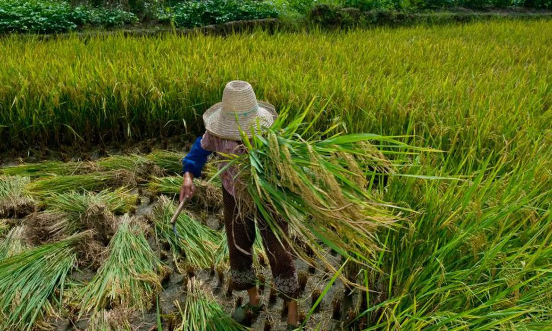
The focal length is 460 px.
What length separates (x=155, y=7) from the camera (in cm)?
546

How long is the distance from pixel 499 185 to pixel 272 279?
0.95 metres

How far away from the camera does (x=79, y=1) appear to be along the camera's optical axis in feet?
18.5

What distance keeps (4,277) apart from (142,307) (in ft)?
1.78

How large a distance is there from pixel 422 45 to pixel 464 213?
133 inches

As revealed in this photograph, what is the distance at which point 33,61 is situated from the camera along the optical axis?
129 inches

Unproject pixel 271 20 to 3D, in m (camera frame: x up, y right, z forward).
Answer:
(1.73, -0.05, 5.48)

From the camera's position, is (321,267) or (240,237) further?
(321,267)

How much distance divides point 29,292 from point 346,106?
1.85 metres

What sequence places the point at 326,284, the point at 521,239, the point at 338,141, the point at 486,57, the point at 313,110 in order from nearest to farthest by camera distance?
the point at 338,141
the point at 521,239
the point at 326,284
the point at 313,110
the point at 486,57

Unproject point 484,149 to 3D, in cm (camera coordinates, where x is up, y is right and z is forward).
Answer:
(8, 103, 227)

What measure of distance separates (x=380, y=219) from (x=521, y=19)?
7391mm

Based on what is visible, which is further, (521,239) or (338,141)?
(521,239)

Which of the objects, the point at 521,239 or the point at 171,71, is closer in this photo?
the point at 521,239

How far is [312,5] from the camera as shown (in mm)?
6016

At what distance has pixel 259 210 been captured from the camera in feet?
4.52

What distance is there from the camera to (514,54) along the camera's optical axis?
4.45 meters

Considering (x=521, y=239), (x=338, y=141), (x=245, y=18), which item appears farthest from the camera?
(x=245, y=18)

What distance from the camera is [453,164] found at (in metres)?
2.12

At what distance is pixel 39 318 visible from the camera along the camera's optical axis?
1651mm

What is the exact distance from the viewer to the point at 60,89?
2.82 meters

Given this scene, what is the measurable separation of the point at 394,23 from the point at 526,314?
547 centimetres

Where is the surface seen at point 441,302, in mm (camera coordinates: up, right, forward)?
(-404, 490, 1355)
